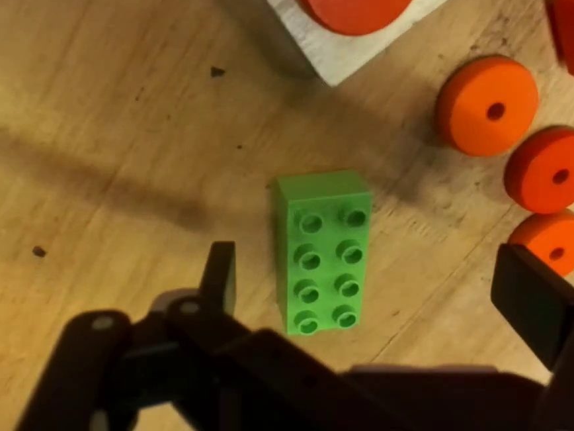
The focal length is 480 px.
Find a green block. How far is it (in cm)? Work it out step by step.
Location: (325, 255)
Endpoints: (277, 256), (367, 250)
Apparent span = sqrt((367 - 277)^2 + (256 - 250)^2) = 90 px
Actual span: about 3.3 cm
Distance = focal length * actual span / apparent span = 480 * 3.3 / 90 = 17.6 cm
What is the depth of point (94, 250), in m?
0.180
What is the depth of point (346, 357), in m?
0.238
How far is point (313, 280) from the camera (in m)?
0.183
